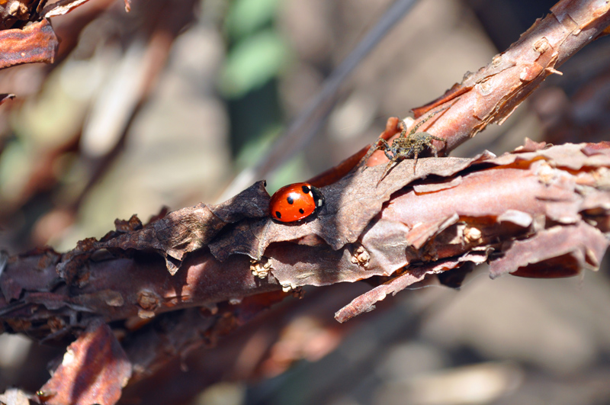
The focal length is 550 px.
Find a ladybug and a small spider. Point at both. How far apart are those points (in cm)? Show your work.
Ladybug: at (295, 202), depth: about 6.8 cm
Small spider: at (406, 145), depth: about 7.2 cm
Difference in the image plane: about 1.6 cm
Depth difference = 7.2 - 6.8 = 0.4 cm
Distance = sqrt(difference in the image plane^2 + depth difference^2) = sqrt(1.6^2 + 0.4^2) = 1.6 cm
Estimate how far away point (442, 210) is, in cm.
6.2
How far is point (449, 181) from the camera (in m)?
0.063
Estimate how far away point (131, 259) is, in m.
0.075
